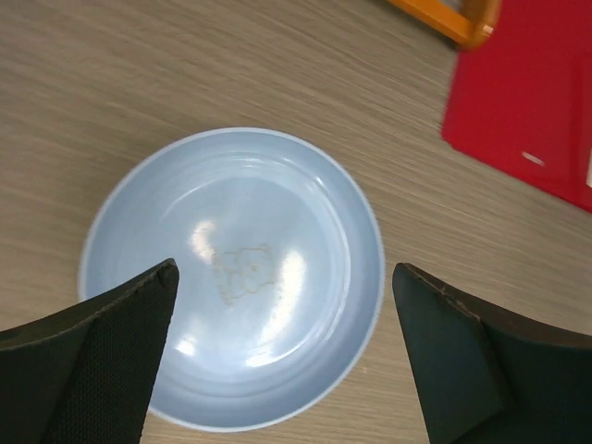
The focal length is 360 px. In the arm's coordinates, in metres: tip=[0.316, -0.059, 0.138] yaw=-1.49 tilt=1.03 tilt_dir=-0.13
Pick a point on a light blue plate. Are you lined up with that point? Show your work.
Light blue plate: at (231, 277)
Where the gripper would land if it went straight down: (236, 267)
Offset right in the picture ≈ -0.003 m
Offset up in the picture ≈ -0.007 m
Picture right, in the arm's axes = (cos(yaw), sin(yaw)) = (cos(-1.49), sin(-1.49)) = (0.081, -0.997)
Picture up, in the arm's axes = (-sin(yaw), cos(yaw)) = (0.997, 0.081)
Move = offset right * picture right + offset up * picture up = -0.003 * (0.081, -0.997) + (-0.007) * (0.997, 0.081) = (-0.007, 0.002) m
Goal = tip + move = (0.316, -0.059) + (-0.007, 0.002) = (0.309, -0.057) m
Distance to move = sqrt((-0.007)^2 + 0.002^2) = 0.007 m
Lined up (within 0.02 m)? 0.007 < 0.02, so yes
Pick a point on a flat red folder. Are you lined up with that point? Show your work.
Flat red folder: at (527, 102)
Where the gripper would land if it went straight down: (236, 267)
Offset right in the picture ≈ 0.295 m
Offset up in the picture ≈ 0.168 m
Picture right, in the arm's axes = (cos(yaw), sin(yaw)) = (cos(-1.49), sin(-1.49)) = (0.081, -0.997)
Picture up, in the arm's axes = (-sin(yaw), cos(yaw)) = (0.997, 0.081)
Move = offset right * picture right + offset up * picture up = 0.295 * (0.081, -0.997) + 0.168 * (0.997, 0.081) = (0.191, -0.281) m
Goal = tip + move = (0.316, -0.059) + (0.191, -0.281) = (0.507, -0.340) m
Distance to move = sqrt(0.191^2 + (-0.281)^2) = 0.340 m
Lined up (within 0.02 m)? 0.340 >= 0.02, so no
